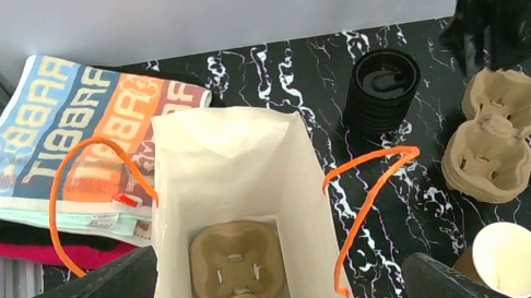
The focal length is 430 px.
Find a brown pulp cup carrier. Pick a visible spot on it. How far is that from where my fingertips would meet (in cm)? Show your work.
Where the fingertips would meet: pixel (282, 262), depth ≈ 14.9 cm
Brown pulp cup carrier: pixel (488, 158), depth ≈ 60.0 cm
Ahead = object depth − fingertip depth = 60.0 − 14.9 = 45.1 cm
Right of the fingertips ≈ 28.7 cm
Down from the fingertips ≈ -8.8 cm
Straight-line distance = √(ahead² + right² + down²) = √(45.1² + 28.7² + (-8.8)²) = 54.2 cm
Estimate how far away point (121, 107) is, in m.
0.577
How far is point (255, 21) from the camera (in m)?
0.650
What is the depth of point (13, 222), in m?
0.504
